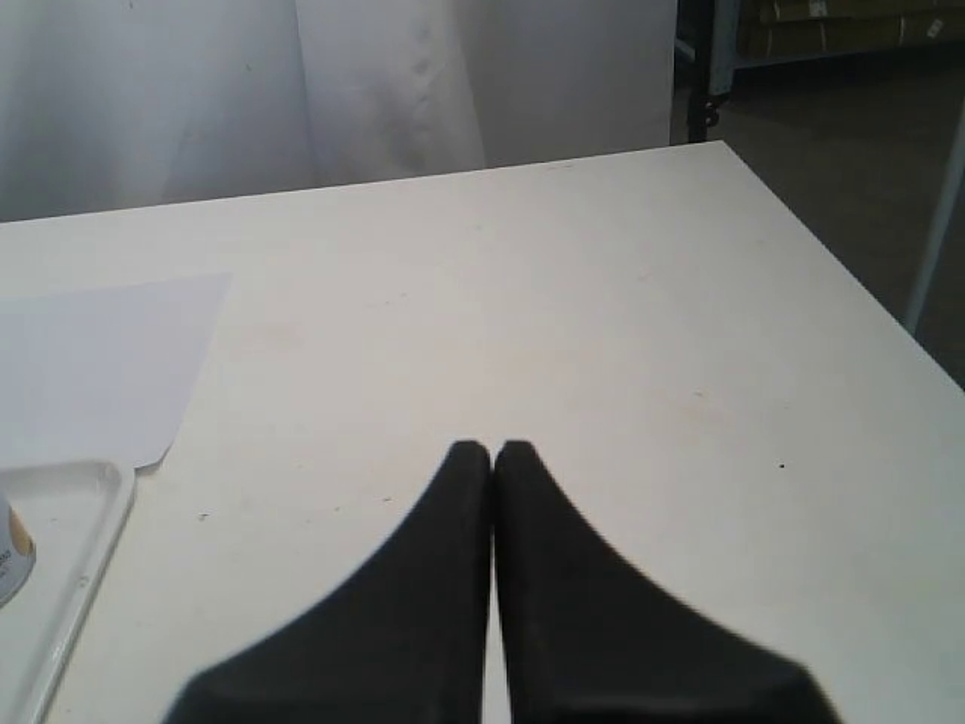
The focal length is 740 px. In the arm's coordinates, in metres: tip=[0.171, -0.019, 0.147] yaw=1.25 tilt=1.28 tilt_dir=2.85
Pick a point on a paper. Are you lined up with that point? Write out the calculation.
Paper: pixel (98, 365)
Going straight down, the gripper lands: below the image
Gap right in the image ~ -0.254 m
Gap up in the image ~ 0.286 m
Image right, in the arm's axes = (cos(yaw), sin(yaw)) = (cos(1.25), sin(1.25)) = (0.315, 0.949)
Image up, in the arm's axes = (-sin(yaw), cos(yaw)) = (-0.949, 0.315)
Move = gap right * image right + gap up * image up = -0.254 * (0.315, 0.949) + 0.286 * (-0.949, 0.315) = (-0.351, -0.151) m
Goal = tip + move = (0.171, -0.019) + (-0.351, -0.151) = (-0.180, -0.170) m
Distance to move = sqrt((-0.351)**2 + (-0.151)**2) = 0.382 m
Lined up (within 0.02 m)? 0.382 >= 0.02, so no
